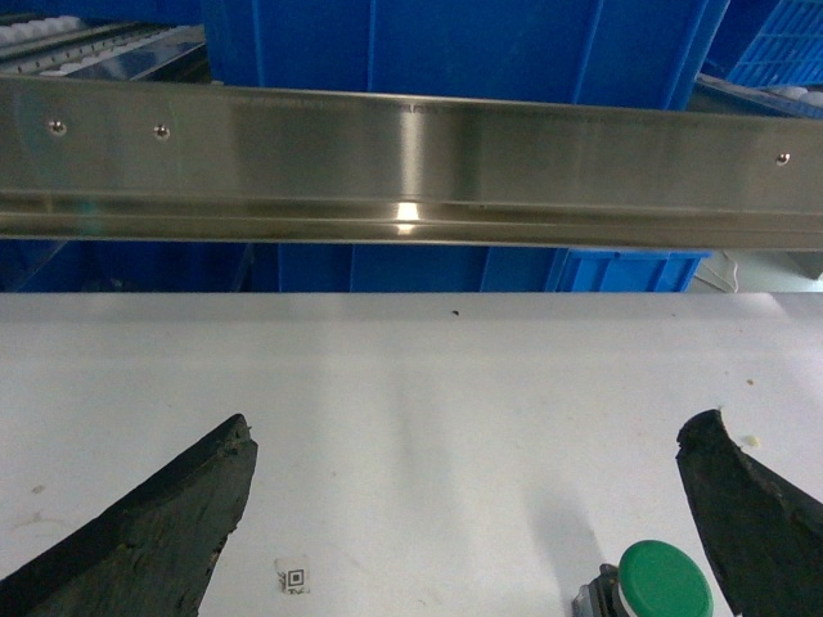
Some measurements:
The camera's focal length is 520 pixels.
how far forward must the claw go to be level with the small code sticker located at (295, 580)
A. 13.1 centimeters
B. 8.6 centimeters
B

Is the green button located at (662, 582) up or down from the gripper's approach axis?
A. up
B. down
B

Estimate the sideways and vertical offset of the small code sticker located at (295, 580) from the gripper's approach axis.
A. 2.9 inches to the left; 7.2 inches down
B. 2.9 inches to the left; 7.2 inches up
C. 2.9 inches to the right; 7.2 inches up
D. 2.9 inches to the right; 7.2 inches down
A

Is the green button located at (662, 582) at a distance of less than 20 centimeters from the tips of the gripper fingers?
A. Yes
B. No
A

